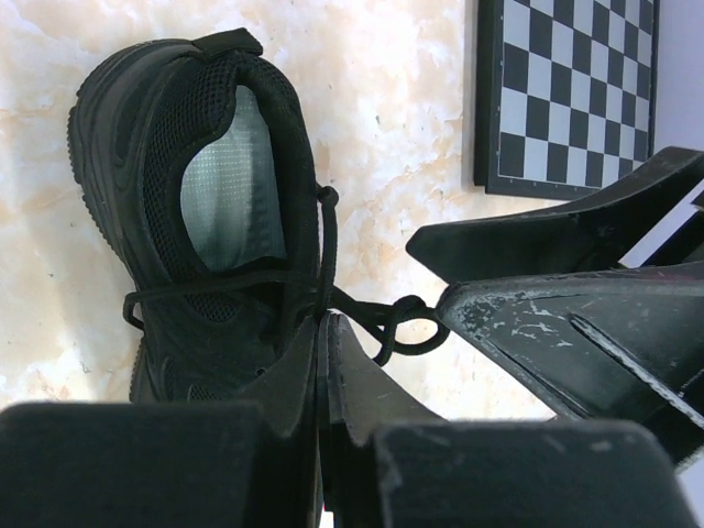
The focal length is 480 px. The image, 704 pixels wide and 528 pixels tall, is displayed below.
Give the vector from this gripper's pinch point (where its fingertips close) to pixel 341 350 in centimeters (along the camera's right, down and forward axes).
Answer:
(0.6, 0.0, -3.9)

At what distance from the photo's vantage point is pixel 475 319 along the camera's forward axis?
0.138 metres

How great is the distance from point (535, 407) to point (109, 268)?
0.431 m

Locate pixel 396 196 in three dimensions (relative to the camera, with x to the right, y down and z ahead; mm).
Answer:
(32, -50, 354)

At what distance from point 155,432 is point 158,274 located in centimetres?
14.9

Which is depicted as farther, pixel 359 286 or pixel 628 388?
pixel 359 286

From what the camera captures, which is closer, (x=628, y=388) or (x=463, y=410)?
(x=628, y=388)

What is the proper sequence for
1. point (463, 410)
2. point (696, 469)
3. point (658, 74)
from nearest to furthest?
point (463, 410), point (658, 74), point (696, 469)

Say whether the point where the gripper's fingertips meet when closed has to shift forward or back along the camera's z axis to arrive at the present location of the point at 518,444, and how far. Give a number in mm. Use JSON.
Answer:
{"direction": "back", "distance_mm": 116}

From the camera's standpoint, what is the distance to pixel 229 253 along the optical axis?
0.223 meters

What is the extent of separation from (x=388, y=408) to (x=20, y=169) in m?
0.214

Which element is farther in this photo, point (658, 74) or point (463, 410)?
point (658, 74)

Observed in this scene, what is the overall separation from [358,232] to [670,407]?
21.8cm

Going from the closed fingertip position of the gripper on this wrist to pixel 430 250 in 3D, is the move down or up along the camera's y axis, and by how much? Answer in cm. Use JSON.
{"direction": "up", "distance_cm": 2.5}

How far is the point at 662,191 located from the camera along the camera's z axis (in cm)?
18.9

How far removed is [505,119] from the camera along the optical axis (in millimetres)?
397

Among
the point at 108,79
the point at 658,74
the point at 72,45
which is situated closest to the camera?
the point at 108,79

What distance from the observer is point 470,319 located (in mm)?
138

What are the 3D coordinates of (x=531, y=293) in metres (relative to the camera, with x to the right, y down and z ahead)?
(0.050, 0.008, 0.135)

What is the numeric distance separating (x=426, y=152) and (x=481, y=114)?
6.7 centimetres

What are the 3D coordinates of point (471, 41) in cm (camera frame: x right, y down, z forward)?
(9.8, -18.3, 39.5)

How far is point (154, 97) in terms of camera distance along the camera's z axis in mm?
162

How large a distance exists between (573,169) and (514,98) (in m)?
0.114

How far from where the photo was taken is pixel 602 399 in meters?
0.149

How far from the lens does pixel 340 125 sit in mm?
318

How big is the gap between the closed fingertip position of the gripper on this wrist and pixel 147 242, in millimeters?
73

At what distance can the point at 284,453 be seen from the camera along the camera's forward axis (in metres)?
0.044
